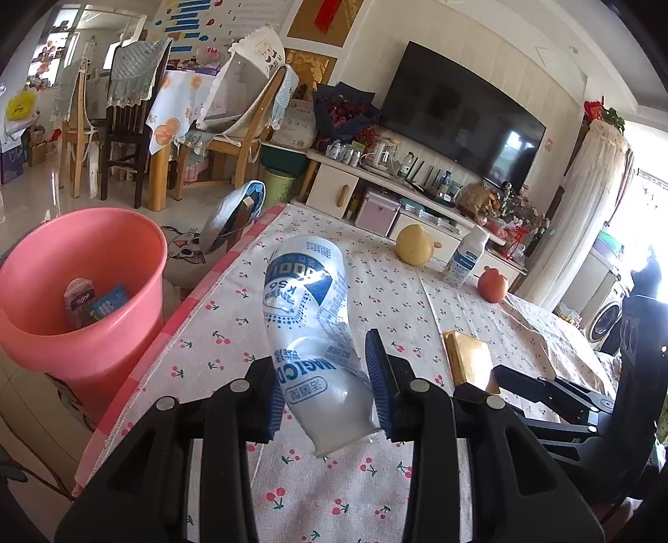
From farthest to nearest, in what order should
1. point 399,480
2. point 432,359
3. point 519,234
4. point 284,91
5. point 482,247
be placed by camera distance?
point 519,234, point 284,91, point 482,247, point 432,359, point 399,480

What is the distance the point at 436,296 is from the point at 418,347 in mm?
164

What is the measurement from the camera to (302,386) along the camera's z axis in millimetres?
79

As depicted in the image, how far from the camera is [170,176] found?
1316mm

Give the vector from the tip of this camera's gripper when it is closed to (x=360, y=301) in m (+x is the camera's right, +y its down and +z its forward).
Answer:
(0.042, 0.004, 0.216)

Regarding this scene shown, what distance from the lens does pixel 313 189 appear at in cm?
149.7

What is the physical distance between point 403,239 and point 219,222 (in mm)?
356

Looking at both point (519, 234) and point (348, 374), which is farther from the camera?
point (519, 234)

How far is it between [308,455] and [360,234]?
0.457m

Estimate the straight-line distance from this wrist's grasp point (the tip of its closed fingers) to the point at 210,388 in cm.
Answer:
12.1

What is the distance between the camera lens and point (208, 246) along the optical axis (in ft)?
1.468

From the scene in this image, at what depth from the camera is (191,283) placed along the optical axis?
0.533m

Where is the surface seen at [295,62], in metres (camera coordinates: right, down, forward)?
(-0.235, -1.446, 1.316)

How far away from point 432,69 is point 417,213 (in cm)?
103.8

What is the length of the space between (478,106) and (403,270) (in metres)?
1.660

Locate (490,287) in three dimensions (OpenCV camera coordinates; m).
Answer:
(0.361, 0.033, 0.494)

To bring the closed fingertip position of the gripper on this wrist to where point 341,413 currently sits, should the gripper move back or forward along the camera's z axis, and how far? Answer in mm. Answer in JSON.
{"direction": "back", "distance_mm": 49}

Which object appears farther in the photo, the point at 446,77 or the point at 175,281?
the point at 446,77

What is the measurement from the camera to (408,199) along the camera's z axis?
5.110 ft

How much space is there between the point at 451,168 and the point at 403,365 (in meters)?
1.896

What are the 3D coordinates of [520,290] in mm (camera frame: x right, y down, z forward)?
(1519, 137, 1624)

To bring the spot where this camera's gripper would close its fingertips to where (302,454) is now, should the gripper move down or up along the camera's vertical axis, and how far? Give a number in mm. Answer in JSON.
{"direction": "down", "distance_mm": 102}

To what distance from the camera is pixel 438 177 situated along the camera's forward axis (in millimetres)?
1645

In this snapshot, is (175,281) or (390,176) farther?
(390,176)

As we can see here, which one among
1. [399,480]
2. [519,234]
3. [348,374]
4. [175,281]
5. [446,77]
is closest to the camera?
[348,374]

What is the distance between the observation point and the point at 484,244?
1.478ft

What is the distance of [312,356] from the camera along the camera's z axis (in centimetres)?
8.7
